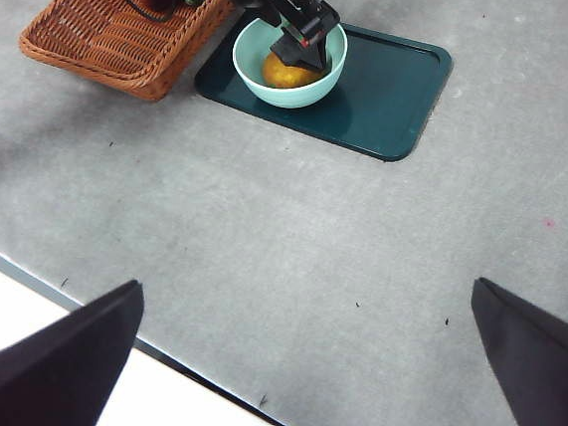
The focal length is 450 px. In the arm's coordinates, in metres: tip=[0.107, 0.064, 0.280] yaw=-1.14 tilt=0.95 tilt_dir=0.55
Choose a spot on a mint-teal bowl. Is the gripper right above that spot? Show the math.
Mint-teal bowl: pixel (252, 47)
Where the gripper would land: (359, 409)
Gap right in the picture: about -0.094 m
Gap up in the picture: about 0.347 m
Picture right, in the arm's axes = (cos(yaw), sin(yaw)) = (cos(-1.14), sin(-1.14)) = (0.418, -0.909)
Picture up, in the arm's axes = (-sin(yaw), cos(yaw)) = (0.909, 0.418)
Move = gap right * picture right + gap up * picture up = -0.094 * (0.418, -0.909) + 0.347 * (0.909, 0.418) = (0.276, 0.230) m
New position = tip + move = (0.107, 0.064) + (0.276, 0.230) = (0.383, 0.294) m
Length of the move = sqrt(0.276^2 + 0.230^2) = 0.359 m
Lined up (within 0.02 m)? 0.359 >= 0.02, so no
